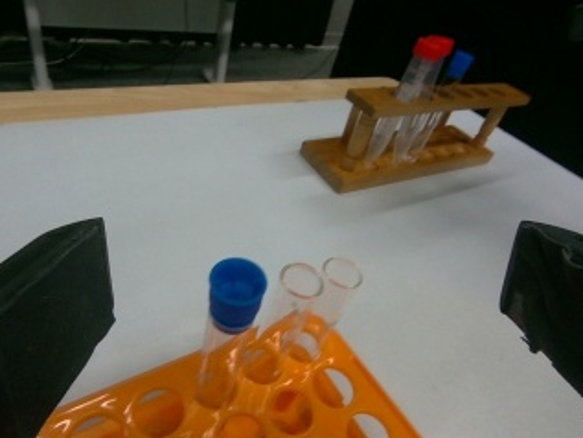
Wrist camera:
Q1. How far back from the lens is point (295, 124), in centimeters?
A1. Depth: 44.9 cm.

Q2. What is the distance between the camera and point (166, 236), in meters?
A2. The camera is 0.275 m from point (166, 236).

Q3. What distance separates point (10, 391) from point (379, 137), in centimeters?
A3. That's roughly 34.5 cm.

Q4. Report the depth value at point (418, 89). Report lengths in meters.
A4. I'd say 0.341 m.

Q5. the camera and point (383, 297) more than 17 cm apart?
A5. Yes.

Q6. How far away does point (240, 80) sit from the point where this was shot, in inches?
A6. About 80.5 in from the camera.

